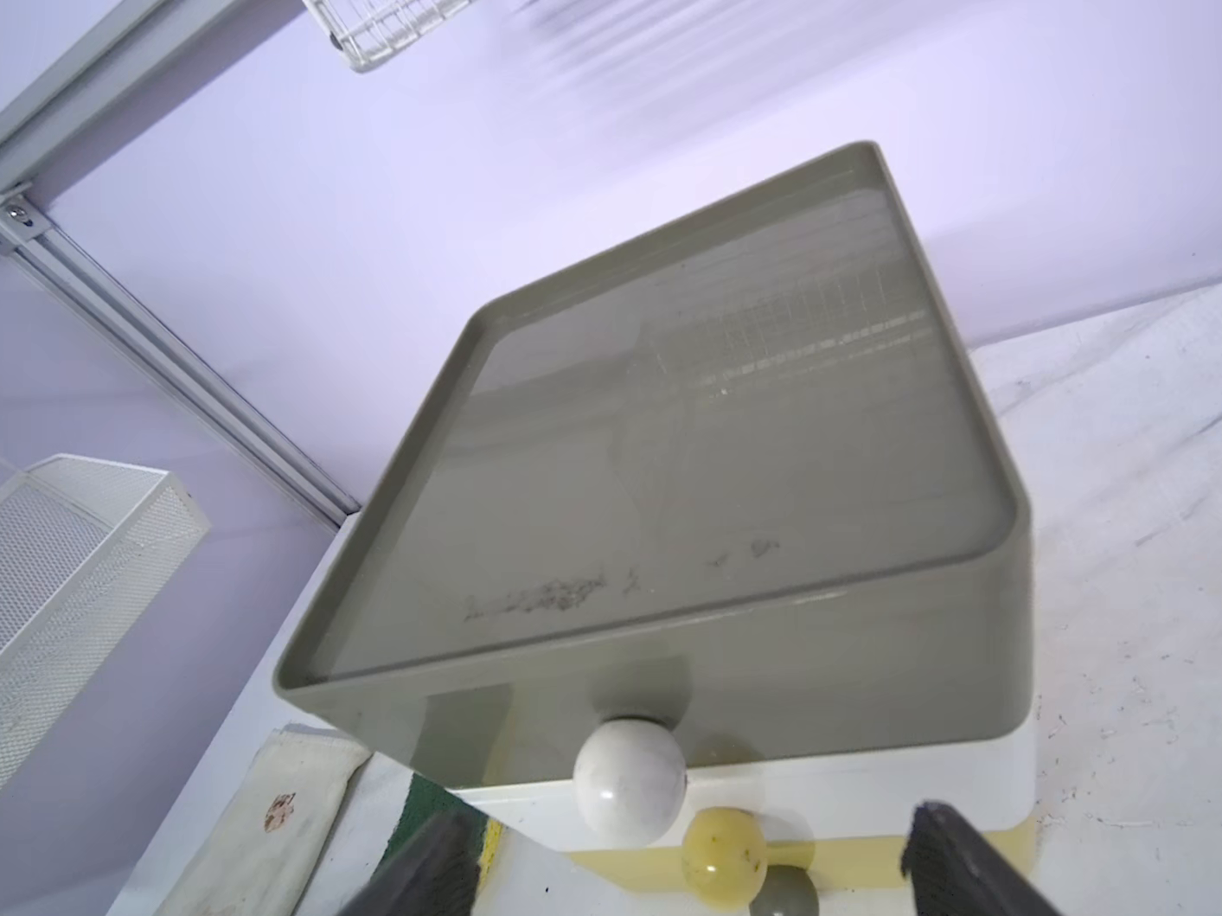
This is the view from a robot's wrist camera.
the yellow knob @ (726, 862), width
[millimeters] Format: JSON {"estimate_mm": 27}
what is distance of the yellow knob @ (726, 862) to the camera
[millimeters] Format: JSON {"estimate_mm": 182}
